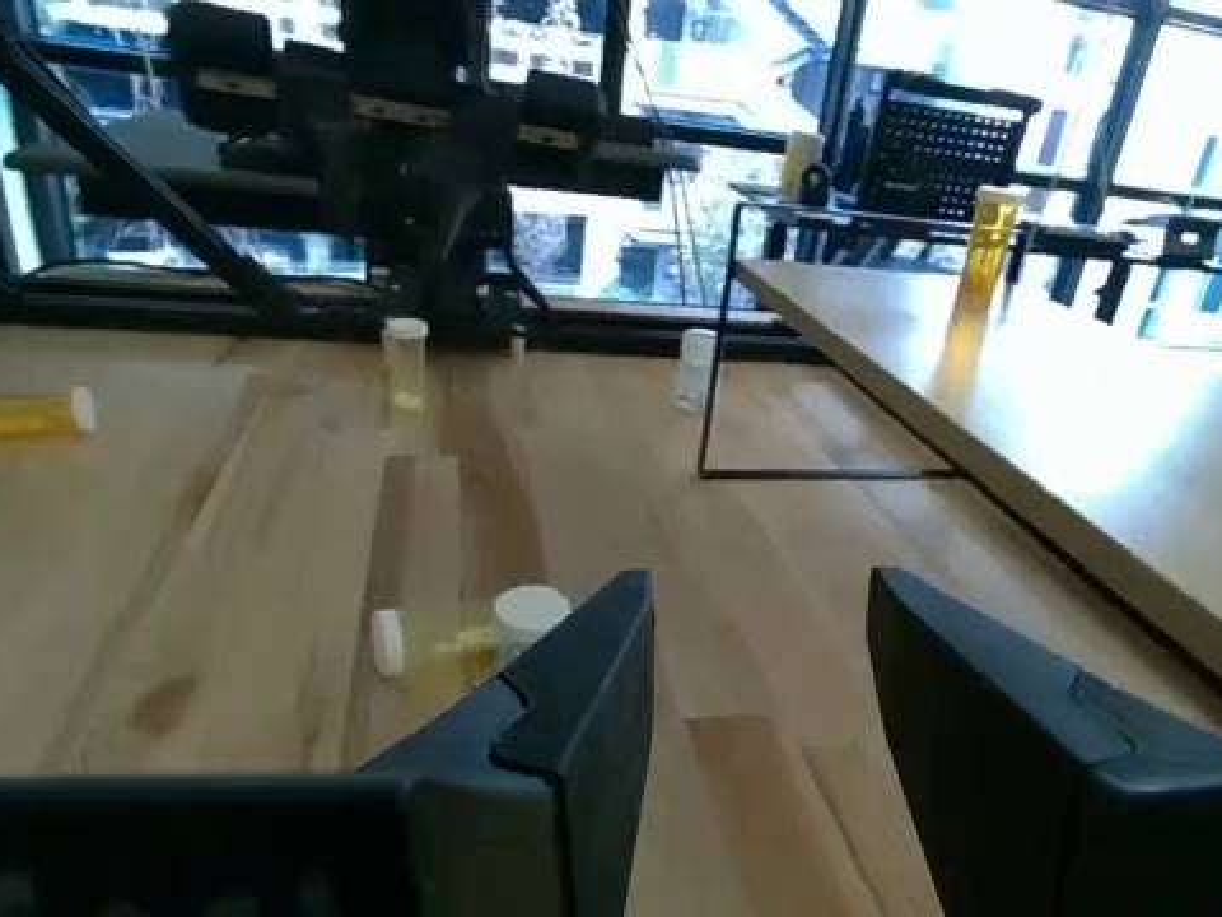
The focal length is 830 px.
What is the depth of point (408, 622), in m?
0.37
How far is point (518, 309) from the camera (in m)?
0.74
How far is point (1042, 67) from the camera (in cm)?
361.6
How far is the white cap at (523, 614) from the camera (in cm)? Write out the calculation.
True span ≈ 2.6 cm
Endpoints: (497, 635), (555, 589)
Apparent span = √((555 - 497)² + (635 - 589)²) = 74 px
Distance = focal length × true span / apparent span = 830 × 2.6 / 74 = 29.2 cm
